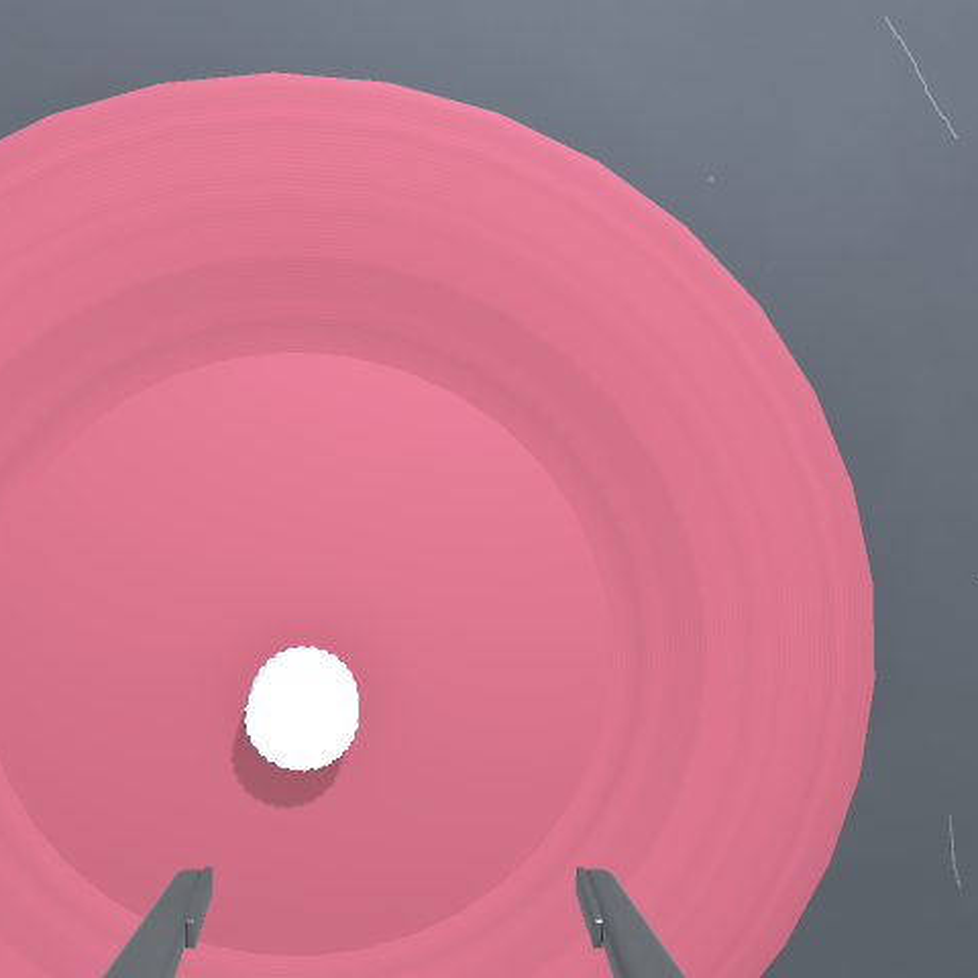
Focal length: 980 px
[INFO] axial distance tip to pixel column 172, row 756 (millimeters): 66
[INFO] axial distance tip to the plate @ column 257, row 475 (millimeters): 66
[INFO] axial distance tip to the cap (millimeters): 56
[INFO] Wrist-cam up/down from the gripper axis toward the plate: up
[INFO] side offset from the jaws to the cap (millimeters; positive means right): -20
[INFO] the cap up/down from approach axis (gripper frame) (millimeters; count down as positive): -6
[INFO] the plate left/right of gripper: left
[INFO] pixel column 172, row 756 lateral side vs the fingertips: left
